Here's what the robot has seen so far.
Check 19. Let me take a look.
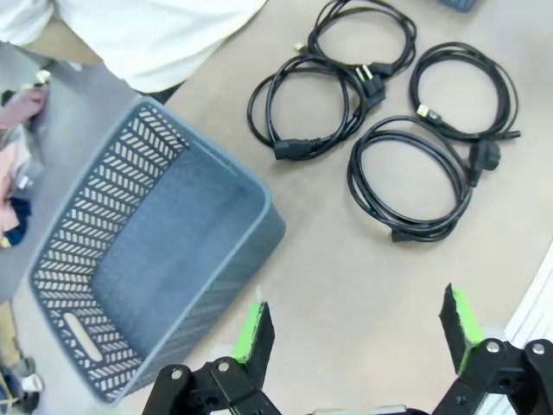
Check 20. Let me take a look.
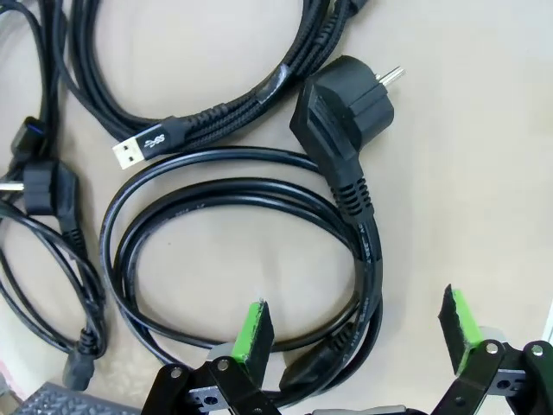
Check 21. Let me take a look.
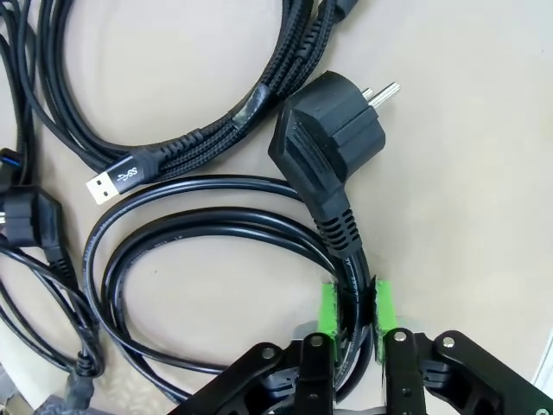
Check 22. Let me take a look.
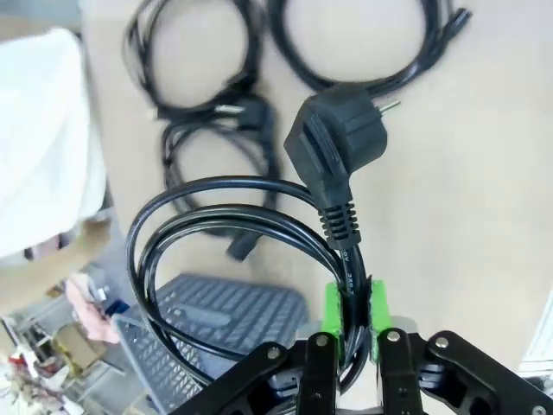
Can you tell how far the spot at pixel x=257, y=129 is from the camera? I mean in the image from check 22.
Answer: about 0.287 m
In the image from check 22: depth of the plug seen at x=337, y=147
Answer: about 0.112 m
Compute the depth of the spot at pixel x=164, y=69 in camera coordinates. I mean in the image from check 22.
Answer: about 0.327 m
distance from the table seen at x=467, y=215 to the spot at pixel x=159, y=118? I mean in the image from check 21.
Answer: about 0.161 m
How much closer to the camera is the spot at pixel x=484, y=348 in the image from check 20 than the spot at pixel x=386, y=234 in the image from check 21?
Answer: 0.068 m
